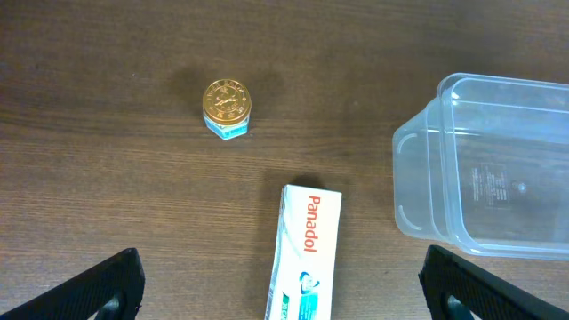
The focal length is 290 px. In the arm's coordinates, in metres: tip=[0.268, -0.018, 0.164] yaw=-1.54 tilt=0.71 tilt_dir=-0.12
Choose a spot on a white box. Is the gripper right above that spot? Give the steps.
White box: pixel (299, 300)
Going straight down, the gripper lands at: (260, 243)
Gap right in the image ≈ 0.032 m
Gap up in the image ≈ -0.044 m
Image right, in the arm's axes = (cos(yaw), sin(yaw)) = (cos(-1.54), sin(-1.54)) = (0.031, -1.000)
Image up, in the arm's axes = (-sin(yaw), cos(yaw)) = (1.000, 0.031)
Move = gap right × image right + gap up × image up = 0.032 × (0.031, -1.000) + (-0.044) × (1.000, 0.031) = (-0.043, -0.033) m
Target = tip + move = (0.268, -0.018) + (-0.043, -0.033) = (0.225, -0.051) m
Distance to move = √((-0.043)² + (-0.033)²) = 0.054 m
Lined up (within 0.02 m)? 0.054 ≥ 0.02, so no
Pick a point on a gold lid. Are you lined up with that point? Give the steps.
Gold lid: pixel (226, 94)
Going straight down, the gripper lands at: (260, 243)
Gap right in the image ≈ -0.033 m
Gap up in the image ≈ 0.120 m
Image right, in the arm's axes = (cos(yaw), sin(yaw)) = (cos(-1.54), sin(-1.54)) = (0.031, -1.000)
Image up, in the arm's axes = (-sin(yaw), cos(yaw)) = (1.000, 0.031)
Move = gap right × image right + gap up × image up = -0.033 × (0.031, -1.000) + 0.120 × (1.000, 0.031) = (0.119, 0.037) m
Target = tip + move = (0.268, -0.018) + (0.119, 0.037) = (0.387, 0.019) m
Distance to move = √(0.119² + 0.037²) = 0.125 m
Lined up (within 0.02 m)? 0.125 ≥ 0.02, so no
